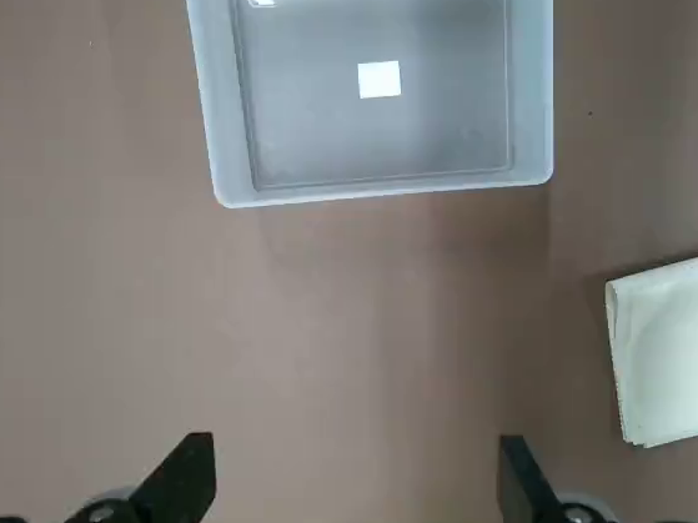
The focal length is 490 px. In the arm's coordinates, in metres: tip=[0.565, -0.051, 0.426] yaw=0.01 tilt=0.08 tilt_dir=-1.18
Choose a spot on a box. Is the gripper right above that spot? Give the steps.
Box: at (222, 129)
Spot straight below the gripper: (373, 255)
Error right in the picture ≈ -0.150 m
Error up in the picture ≈ 0.139 m
Picture right, in the arm's axes = (cos(yaw), sin(yaw)) = (cos(0.01), sin(0.01)) = (1.000, 0.010)
Picture up, in the arm's axes = (-sin(yaw), cos(yaw)) = (-0.010, 1.000)
Move = error right · picture right + error up · picture up = -0.150 · (1.000, 0.010) + 0.139 · (-0.010, 1.000) = (-0.151, 0.138) m
New position = tip + move = (0.565, -0.051) + (-0.151, 0.138) = (0.414, 0.087) m
Distance to move = √((-0.151)² + 0.138²) = 0.205 m
Lined up (within 0.02 m)? 0.205 ≥ 0.02, so no
